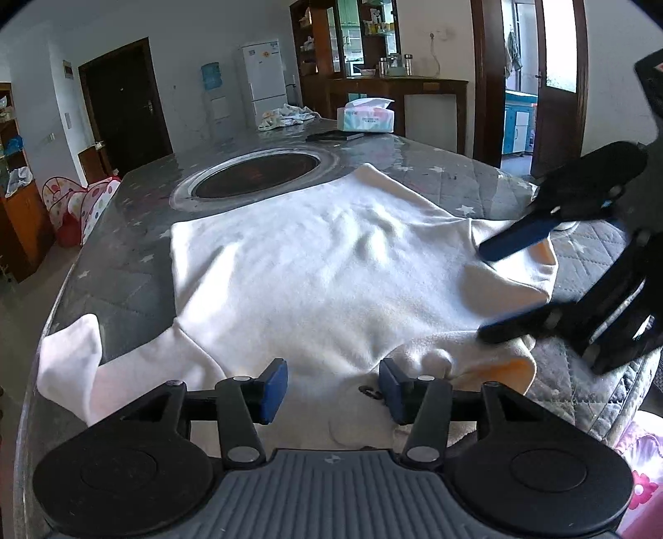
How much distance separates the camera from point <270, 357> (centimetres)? 18.5cm.
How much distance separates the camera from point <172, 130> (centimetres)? 344.8cm.
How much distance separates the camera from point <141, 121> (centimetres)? 317.5cm.
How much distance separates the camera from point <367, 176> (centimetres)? 39.1cm.
